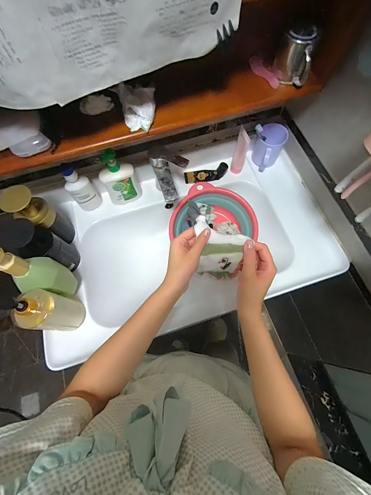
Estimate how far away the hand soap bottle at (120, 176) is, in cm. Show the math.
Opposite edges: (105, 150), (133, 201)
True size ≈ 16.8 cm
Size in pixels = √((133 − 105)² + (201 − 150)²) = 58 px
Focal length ≈ 230 px
Distance from the camera = focal length × true size ÷ size in pixels = 230 × 16.8 ÷ 58 = 66.6 cm
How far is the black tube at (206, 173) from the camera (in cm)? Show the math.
Opposite edges: (184, 180), (227, 169)
True size ≈ 14.3 cm
Size in pixels = √((227 − 184)² + (180 − 169)²) = 44 px
Distance from the camera = focal length × true size ÷ size in pixels = 230 × 14.3 ÷ 44 = 74.8 cm
